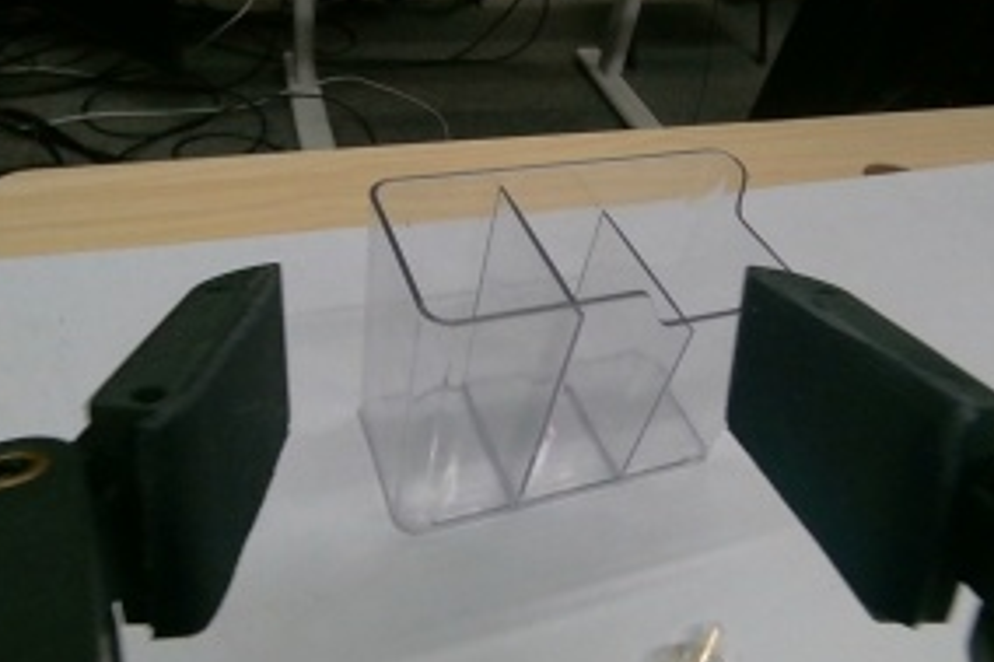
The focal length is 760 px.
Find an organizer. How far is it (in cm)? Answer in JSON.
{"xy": [491, 320], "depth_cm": 19.2}
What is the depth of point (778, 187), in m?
0.441
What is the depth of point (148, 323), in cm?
30.9
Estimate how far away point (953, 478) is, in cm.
7.2
